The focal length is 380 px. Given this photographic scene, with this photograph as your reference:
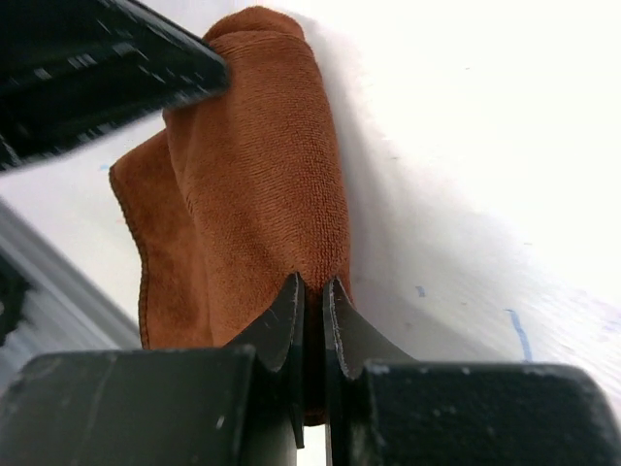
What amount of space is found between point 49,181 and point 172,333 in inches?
6.77

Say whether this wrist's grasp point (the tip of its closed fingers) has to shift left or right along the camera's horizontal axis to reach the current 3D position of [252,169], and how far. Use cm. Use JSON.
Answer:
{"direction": "left", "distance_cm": 2.4}

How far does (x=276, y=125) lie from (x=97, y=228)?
0.184m

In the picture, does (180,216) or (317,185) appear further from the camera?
(180,216)

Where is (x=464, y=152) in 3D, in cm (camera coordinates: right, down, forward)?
(6.2, -3.6, 16.1)

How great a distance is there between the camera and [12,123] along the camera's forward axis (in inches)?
4.61

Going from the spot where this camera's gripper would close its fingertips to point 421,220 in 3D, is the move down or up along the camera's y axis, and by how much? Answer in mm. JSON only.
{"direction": "up", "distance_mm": 26}

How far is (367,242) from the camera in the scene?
18.3 centimetres

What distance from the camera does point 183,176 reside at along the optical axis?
167 mm

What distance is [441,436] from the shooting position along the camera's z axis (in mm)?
30

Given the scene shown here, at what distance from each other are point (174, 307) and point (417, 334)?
12.9 centimetres

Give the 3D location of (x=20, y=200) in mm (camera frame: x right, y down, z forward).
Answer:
(-237, -31, 300)

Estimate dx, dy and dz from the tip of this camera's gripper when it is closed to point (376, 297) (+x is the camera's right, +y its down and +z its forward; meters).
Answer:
(0.030, 0.010, 0.035)

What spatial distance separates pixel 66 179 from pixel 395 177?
0.240 meters

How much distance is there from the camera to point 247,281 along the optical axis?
149mm

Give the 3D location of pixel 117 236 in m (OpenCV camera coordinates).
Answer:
(-0.135, -0.002, 0.256)

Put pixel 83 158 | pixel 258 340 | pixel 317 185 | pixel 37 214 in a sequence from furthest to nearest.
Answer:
1. pixel 37 214
2. pixel 83 158
3. pixel 317 185
4. pixel 258 340

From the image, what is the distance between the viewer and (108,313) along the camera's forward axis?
268 millimetres

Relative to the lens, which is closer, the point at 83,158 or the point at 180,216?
the point at 180,216

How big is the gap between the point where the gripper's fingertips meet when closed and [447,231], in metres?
0.064

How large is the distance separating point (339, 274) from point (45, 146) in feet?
0.360

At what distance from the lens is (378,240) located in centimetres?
18.0

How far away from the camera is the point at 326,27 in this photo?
0.180 metres

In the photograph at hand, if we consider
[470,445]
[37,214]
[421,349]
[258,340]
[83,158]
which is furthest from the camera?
[37,214]

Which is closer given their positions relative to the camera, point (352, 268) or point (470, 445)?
point (470, 445)

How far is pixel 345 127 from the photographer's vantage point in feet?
0.595

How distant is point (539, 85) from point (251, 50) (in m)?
0.114
